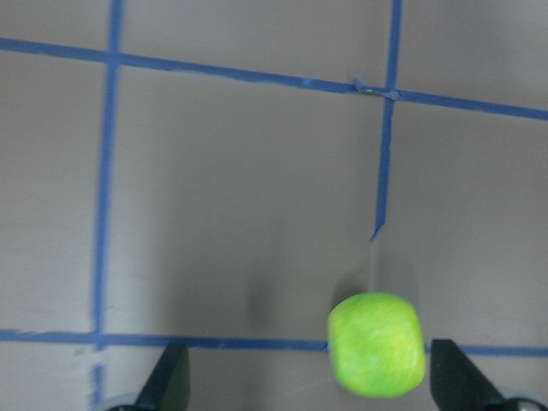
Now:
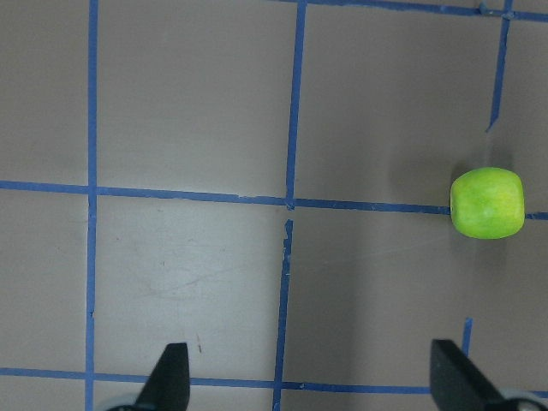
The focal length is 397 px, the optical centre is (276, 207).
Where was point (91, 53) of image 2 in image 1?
out of view
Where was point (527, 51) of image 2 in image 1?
[416, 141]
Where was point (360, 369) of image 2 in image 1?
out of view
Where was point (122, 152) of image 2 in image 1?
out of view
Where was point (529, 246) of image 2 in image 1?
hidden
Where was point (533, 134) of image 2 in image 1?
[429, 240]
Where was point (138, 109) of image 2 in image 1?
out of view
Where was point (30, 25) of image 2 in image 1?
out of view
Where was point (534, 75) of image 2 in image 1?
[426, 170]
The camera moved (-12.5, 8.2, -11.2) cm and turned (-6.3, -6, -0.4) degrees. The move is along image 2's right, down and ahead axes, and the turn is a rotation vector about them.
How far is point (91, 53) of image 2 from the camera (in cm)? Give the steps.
Match in image 1: out of view, so can't triangulate
Estimated depth ≈ 46.2 cm
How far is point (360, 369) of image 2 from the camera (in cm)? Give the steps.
Match in image 1: out of view, so can't triangulate
Estimated depth ≈ 51.7 cm
